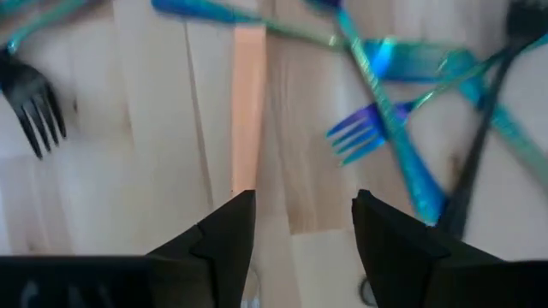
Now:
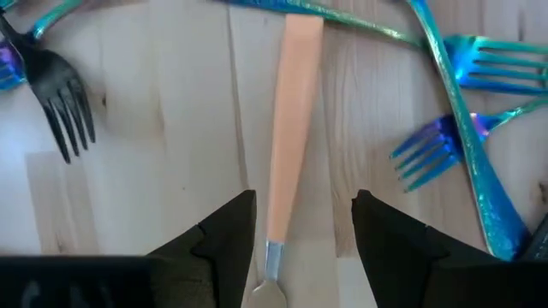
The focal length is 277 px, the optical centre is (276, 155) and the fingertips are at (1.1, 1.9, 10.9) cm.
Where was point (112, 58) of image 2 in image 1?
[82, 69]
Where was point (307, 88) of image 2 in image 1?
[258, 91]
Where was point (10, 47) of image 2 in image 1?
out of view
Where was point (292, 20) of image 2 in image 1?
[240, 33]
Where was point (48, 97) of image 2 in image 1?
[21, 104]
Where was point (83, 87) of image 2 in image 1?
[54, 94]
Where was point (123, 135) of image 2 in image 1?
[92, 137]
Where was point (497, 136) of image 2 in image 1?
[414, 118]
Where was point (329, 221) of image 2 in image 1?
[282, 202]
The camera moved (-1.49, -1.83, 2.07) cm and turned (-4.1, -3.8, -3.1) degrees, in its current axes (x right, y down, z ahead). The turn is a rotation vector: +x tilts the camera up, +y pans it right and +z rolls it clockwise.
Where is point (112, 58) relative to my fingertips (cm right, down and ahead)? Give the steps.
In image 1: (82, 69)
Lens distortion: small
Without the rotation = (82, 69) rotated by (4.1, 3.8, 3.1) degrees = (109, 41)
Shift in y = 41 - 58 = -17 px
Pixels from centre = 41 - 155 = -114 px
Depth = (focal length * move down - pixels from centre * move ahead) / shift = (277 * (-1.83) - (-114) * 2.07) / (-17) = (-506.91 - (-235.98)) / (-17) = -270.93 / (-17) = 15.9 cm
Right of the camera = (x - centre x) * depth / focal length = (112 - 276) * 15.9 / 277 = -9.4 cm
Down from the camera = (y - centre y) * depth / focal length = (58 - 155) * 15.9 / 277 = -5.6 cm
From the fingertips = (right, down, depth) - fingertips = (-9.4, -5.6, 15.9) - (1.1, 1.9, 10.9) = (-10.5, -7.5, 5.0) cm
If I closed now, would that point be between the fingertips? no
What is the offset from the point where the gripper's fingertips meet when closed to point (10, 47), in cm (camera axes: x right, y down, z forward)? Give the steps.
In image 1: out of view, so can't triangulate
Depth ~ 14.8 cm
Right of the camera ~ -14.4 cm
Down from the camera ~ -5.8 cm
From the fingertips = (right, down, depth) - fingertips = (-14.4, -5.8, 14.8) - (1.1, 1.9, 10.9) = (-15.5, -7.7, 3.9) cm
If I closed now, would that point be between the fingertips? no
